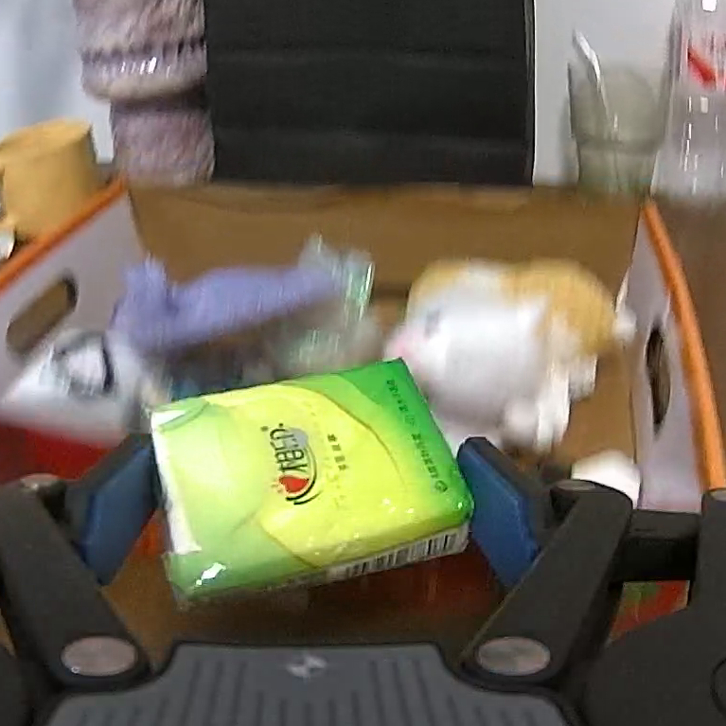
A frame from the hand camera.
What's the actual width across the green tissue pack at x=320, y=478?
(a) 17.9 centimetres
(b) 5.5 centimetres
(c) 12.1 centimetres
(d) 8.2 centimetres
b
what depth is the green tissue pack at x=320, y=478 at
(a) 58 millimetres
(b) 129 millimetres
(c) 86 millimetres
b
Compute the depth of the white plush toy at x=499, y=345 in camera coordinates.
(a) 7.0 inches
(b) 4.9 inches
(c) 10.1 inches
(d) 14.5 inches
c
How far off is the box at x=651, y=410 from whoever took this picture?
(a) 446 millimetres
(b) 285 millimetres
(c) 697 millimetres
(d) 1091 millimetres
b
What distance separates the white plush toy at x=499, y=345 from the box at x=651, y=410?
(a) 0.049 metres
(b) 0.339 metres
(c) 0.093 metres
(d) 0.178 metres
c
